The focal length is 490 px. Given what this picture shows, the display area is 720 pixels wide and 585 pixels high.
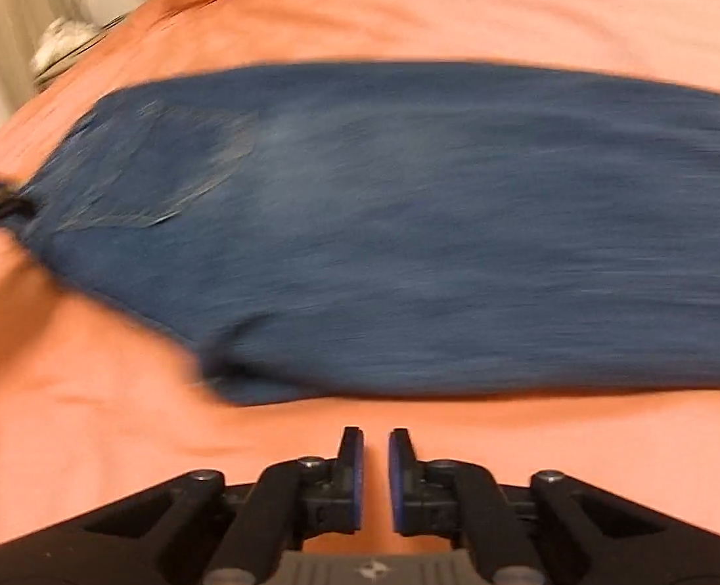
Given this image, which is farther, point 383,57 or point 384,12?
point 384,12

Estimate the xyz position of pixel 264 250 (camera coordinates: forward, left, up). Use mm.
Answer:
(229, 45, 20)

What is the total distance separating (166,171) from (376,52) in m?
0.20

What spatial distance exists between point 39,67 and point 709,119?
72.21 inches

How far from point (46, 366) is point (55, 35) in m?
1.64

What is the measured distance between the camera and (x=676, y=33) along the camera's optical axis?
30.1cm

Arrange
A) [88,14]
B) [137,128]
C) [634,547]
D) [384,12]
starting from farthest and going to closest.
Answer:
[88,14], [384,12], [137,128], [634,547]

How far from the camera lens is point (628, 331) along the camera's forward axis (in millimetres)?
153

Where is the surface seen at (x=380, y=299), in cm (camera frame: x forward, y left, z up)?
(19.0, -0.8, -0.3)

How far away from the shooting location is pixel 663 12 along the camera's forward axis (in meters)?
0.33

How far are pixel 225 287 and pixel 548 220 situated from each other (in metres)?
0.15

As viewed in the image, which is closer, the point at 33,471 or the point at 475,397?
the point at 475,397

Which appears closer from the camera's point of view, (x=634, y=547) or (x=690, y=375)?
(x=634, y=547)

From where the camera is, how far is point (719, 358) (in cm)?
13.5

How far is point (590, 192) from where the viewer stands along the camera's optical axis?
0.20 m

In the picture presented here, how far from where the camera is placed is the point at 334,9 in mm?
497

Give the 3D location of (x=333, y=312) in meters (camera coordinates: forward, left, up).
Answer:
(0.189, 0.010, -0.008)

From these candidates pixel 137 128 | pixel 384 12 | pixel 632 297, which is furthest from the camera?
pixel 384 12

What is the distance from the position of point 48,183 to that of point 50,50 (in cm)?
143.0

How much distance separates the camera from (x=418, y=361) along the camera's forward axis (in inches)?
6.59

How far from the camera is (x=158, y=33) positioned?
2.401 ft

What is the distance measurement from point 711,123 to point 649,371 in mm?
176

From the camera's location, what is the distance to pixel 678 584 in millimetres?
45
